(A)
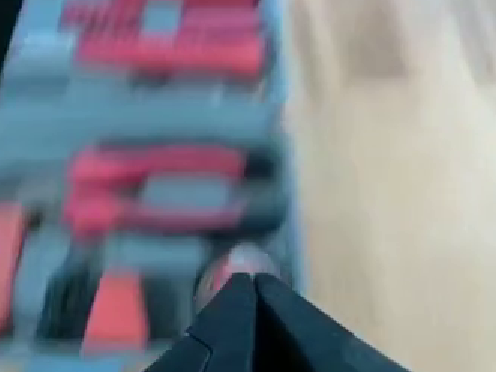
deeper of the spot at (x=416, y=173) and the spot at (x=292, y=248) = The spot at (x=416, y=173)
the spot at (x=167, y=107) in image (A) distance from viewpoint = 0.268 m
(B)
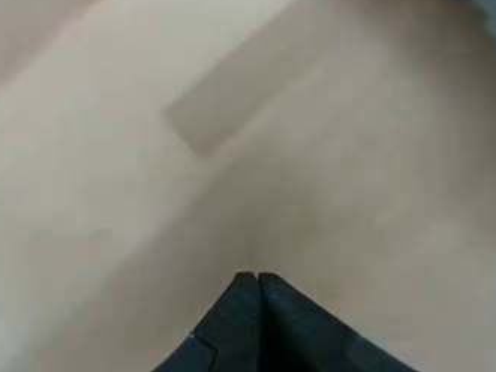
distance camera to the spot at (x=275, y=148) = 0.114 m
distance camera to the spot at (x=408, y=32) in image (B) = 0.116 m
